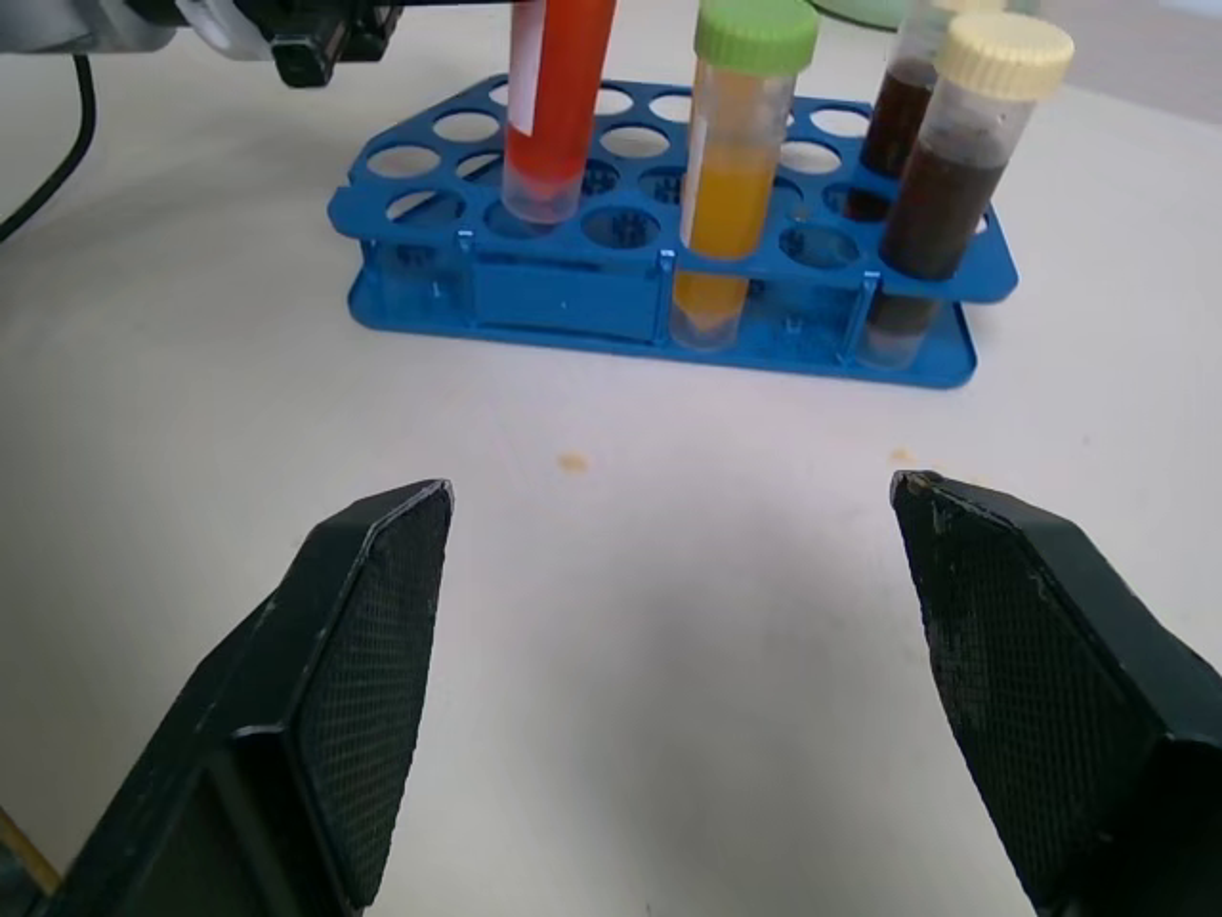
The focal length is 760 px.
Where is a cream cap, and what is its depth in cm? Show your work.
Location: (1003, 56)
Opposite edges: (947, 40), (1065, 72)
Apparent size = sqrt((1065 - 947)^2 + (72 - 40)^2) = 122 px
True size: about 3.3 cm
Depth = focal length * true size / apparent size = 760 * 3.3 / 122 = 20.6 cm
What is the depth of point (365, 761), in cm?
6.9
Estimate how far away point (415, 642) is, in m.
0.086
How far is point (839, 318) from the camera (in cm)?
30.0
